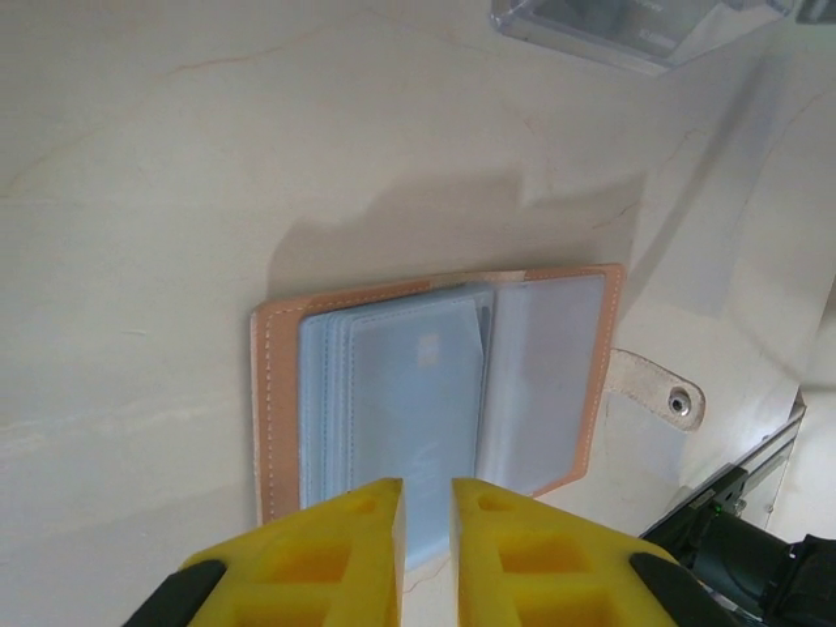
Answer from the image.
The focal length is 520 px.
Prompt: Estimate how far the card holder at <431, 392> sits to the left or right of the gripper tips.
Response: 2 mm right

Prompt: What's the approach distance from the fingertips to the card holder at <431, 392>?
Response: approximately 65 mm

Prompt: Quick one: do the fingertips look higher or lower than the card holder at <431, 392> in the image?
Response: lower

